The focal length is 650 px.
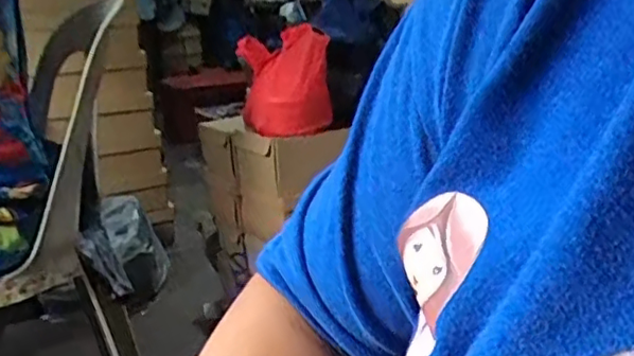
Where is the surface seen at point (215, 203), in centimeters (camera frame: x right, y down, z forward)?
(-20.5, 5.3, 132.0)

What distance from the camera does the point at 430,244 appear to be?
207mm

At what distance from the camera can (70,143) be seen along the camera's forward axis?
88.1cm

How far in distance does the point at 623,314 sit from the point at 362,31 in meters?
1.173

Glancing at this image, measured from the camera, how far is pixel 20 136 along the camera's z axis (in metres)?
0.915

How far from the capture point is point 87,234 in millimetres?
1015

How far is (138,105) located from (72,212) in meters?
1.128

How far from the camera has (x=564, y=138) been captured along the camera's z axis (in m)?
0.181

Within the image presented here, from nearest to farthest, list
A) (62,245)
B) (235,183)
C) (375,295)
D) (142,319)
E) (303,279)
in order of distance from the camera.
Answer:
(375,295)
(303,279)
(62,245)
(235,183)
(142,319)

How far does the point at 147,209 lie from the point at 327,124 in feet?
3.253

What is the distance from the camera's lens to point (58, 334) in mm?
1538

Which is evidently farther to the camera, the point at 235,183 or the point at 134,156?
the point at 134,156

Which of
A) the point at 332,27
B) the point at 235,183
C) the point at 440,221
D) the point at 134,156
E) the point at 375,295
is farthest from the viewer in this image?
the point at 134,156

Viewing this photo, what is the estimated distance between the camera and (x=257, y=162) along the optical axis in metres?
1.115

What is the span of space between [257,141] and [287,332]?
80.3 cm

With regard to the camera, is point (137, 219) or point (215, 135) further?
point (137, 219)

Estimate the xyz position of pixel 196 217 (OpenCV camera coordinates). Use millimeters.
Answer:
(-411, 136, 2229)

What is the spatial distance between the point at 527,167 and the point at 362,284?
10.7 centimetres

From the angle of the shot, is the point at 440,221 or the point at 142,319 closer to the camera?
the point at 440,221

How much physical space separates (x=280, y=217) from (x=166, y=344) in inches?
28.35

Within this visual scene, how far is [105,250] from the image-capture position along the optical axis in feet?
3.322

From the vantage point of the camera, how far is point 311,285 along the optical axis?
301 millimetres

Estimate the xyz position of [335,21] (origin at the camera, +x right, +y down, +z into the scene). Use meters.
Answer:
(0.034, -0.288, 1.201)
